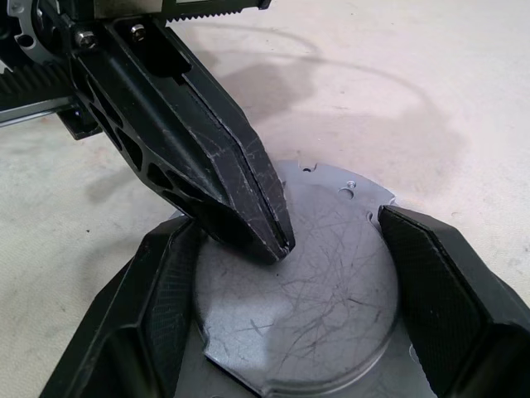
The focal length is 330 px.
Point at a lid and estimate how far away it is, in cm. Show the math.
Location: (318, 307)
Endpoints: (195, 279), (397, 279)
Size in the image = 397 - 195 = 202 px
Real size ≈ 5.4 cm
Depth = focal length × real size / size in the image = 330 × 5.4 / 202 = 8.8 cm
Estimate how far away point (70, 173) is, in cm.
14.0
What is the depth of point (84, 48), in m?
0.09
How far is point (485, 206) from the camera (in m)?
0.13
